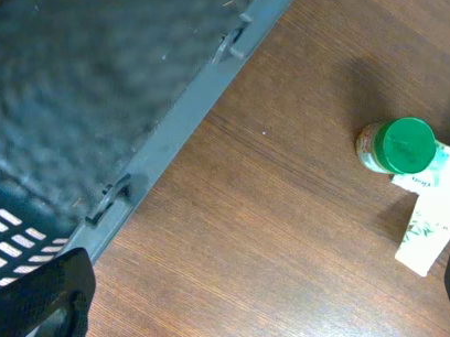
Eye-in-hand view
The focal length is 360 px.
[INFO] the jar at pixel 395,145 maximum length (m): 0.10
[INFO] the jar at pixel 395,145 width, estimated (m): 0.06
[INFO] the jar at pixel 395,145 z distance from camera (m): 0.41
